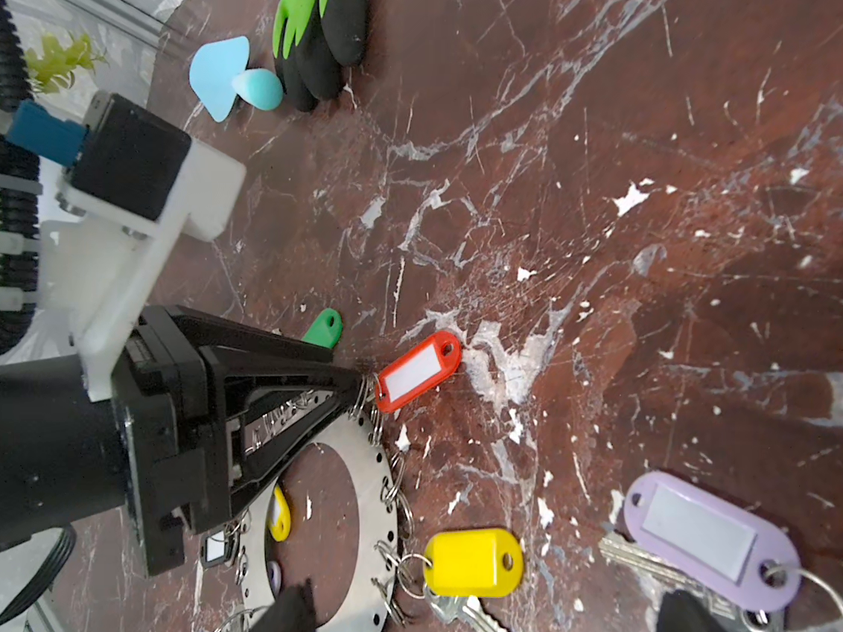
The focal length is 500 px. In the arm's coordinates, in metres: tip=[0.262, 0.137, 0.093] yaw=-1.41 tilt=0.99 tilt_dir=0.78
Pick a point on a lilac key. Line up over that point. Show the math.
Lilac key: at (710, 537)
Where the gripper would land: (650, 558)
Offset right in the picture: about 0.018 m
Offset up in the picture: about 0.006 m
Picture right, in the arm's axes = (cos(yaw), sin(yaw)) = (cos(-1.41), sin(-1.41)) = (0.160, -0.987)
Picture up, in the arm's axes = (-sin(yaw), cos(yaw)) = (0.987, 0.160)
Move = offset right * picture right + offset up * picture up = 0.018 * (0.160, -0.987) + 0.006 * (0.987, 0.160) = (0.009, -0.017) m
Target = tip + move = (0.262, 0.137) + (0.009, -0.017) = (0.271, 0.120) m
Distance to move = sqrt(0.009^2 + (-0.017)^2) = 0.019 m
Lined up before moving (within 0.02 m)? 0.019 < 0.02, so yes
